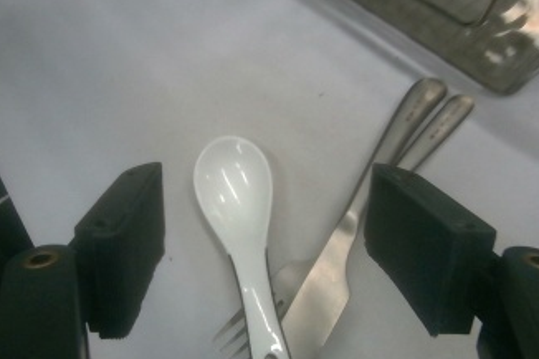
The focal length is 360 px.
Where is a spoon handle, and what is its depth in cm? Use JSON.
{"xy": [268, 346], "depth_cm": 14.5}
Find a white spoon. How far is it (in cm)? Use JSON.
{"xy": [232, 169], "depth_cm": 20.2}
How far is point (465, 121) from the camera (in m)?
0.203
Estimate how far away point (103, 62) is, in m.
0.271
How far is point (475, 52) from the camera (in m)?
0.198
